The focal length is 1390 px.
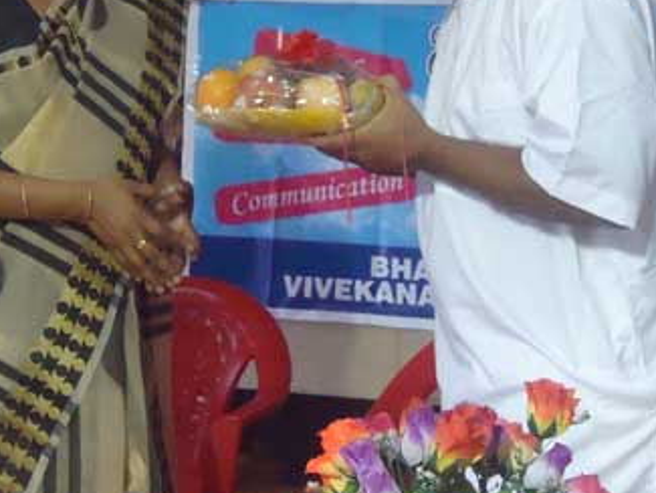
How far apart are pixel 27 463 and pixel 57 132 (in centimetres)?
41

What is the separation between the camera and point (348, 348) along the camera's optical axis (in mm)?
3996

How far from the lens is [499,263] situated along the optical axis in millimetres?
1427

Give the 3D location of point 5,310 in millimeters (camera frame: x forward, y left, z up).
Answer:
(1723, 399, -78)

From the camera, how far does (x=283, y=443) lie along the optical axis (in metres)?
4.83

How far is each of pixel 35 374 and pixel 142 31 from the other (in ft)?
1.53

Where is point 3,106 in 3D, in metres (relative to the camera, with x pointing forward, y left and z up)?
(1.68, 0.40, 0.17)

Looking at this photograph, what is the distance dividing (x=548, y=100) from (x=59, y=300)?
710mm

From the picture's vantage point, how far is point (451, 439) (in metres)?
0.98

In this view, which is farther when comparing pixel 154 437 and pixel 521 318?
pixel 154 437

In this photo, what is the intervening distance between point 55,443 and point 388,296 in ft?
7.35

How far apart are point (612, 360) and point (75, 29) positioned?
79 cm

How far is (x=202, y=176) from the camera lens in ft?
13.3

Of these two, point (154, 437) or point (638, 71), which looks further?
point (154, 437)

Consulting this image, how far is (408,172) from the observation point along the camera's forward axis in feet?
4.57

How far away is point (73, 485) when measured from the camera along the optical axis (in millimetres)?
1772

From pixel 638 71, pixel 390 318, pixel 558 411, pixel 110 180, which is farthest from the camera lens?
pixel 390 318

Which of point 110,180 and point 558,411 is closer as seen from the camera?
point 558,411

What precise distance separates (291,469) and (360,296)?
0.90 metres

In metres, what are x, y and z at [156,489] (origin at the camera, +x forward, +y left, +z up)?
(1.86, 0.23, -0.32)

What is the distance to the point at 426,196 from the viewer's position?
151cm

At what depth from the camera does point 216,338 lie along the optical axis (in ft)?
8.11

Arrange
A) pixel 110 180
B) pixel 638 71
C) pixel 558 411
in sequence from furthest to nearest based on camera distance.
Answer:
pixel 110 180 → pixel 638 71 → pixel 558 411
